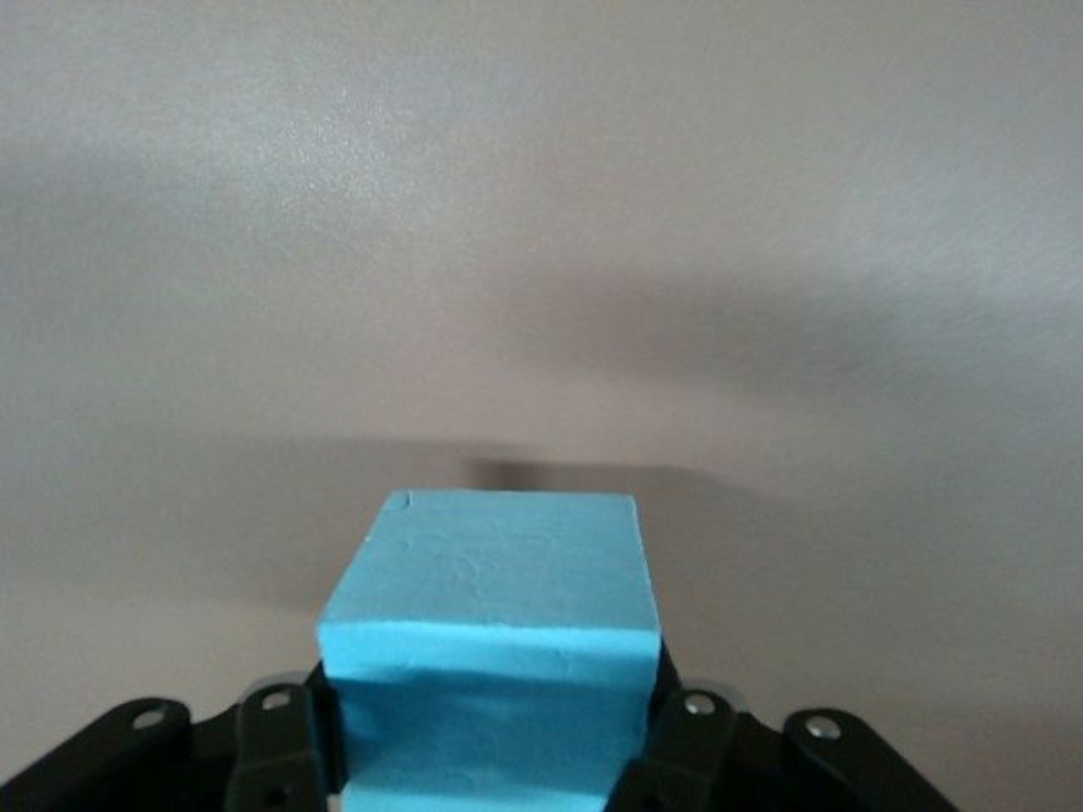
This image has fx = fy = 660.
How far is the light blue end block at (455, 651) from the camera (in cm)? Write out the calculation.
Actual size ≈ 5.9 cm
Endpoints: (322, 651), (659, 651)
Size in pixels = 659 - 322 = 337 px
Distance = focal length × actual size / size in pixels = 660 × 5.9 / 337 = 11.6 cm
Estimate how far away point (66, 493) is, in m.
0.218
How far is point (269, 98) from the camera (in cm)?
18.5
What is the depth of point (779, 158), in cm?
18.7
